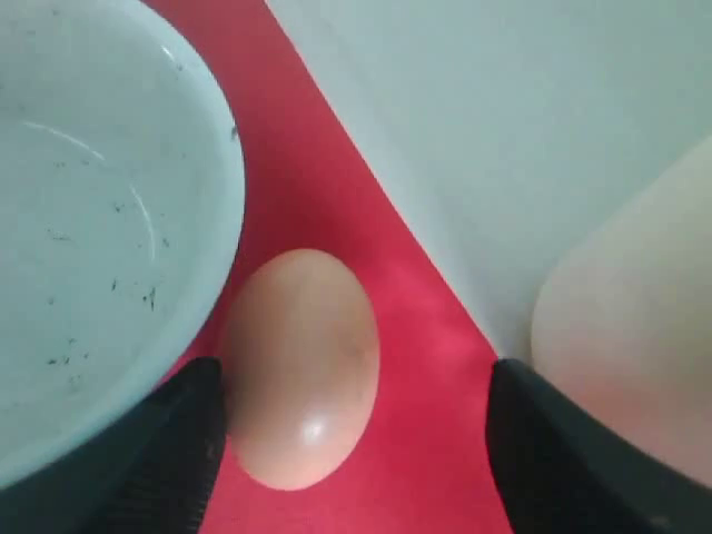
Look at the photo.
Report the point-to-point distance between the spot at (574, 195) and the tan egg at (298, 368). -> It comes to 14 centimetres.
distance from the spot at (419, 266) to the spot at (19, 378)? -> Straight line: 11 centimetres.
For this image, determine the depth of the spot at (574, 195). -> About 21 centimetres.
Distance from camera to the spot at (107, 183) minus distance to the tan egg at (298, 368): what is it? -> Approximately 4 centimetres.
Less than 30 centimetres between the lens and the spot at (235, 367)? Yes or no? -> Yes.
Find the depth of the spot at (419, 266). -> About 18 centimetres.
